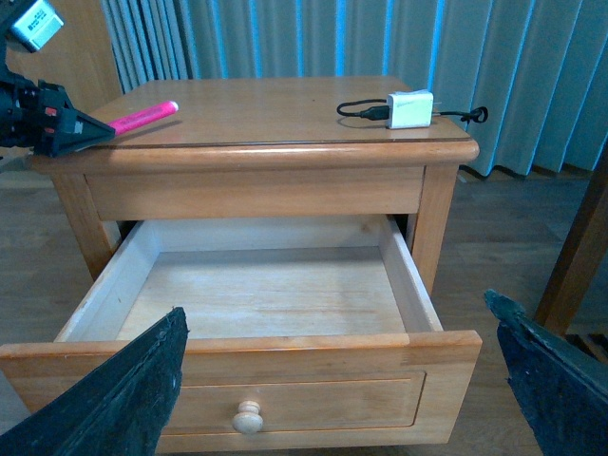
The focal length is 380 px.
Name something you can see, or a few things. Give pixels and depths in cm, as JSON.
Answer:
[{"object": "white charger", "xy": [409, 108], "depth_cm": 42.2}, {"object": "round knob", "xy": [248, 416], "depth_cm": 29.6}, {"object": "drawer", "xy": [285, 356], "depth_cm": 28.2}]

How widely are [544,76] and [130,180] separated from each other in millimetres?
1505

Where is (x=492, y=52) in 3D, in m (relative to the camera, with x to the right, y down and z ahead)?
(0.682, -0.653, 1.359)

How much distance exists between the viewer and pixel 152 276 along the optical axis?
0.513 metres

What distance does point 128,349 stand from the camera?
8.0 cm

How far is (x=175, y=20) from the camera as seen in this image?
1.214m

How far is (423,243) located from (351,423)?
0.235 metres

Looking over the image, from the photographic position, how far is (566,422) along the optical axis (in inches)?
3.01

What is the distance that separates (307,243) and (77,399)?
50.2 centimetres

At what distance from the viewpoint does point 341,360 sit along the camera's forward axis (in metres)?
0.284

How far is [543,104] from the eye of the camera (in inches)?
54.76

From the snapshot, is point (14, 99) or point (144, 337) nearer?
point (144, 337)

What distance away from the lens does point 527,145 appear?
4.936ft

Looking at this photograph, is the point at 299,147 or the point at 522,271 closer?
the point at 299,147

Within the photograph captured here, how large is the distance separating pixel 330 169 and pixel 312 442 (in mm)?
269

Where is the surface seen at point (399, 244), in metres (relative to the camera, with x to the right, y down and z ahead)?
(0.114, 0.014, 0.457)

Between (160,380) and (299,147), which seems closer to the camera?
(160,380)

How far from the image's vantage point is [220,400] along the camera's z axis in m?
0.308
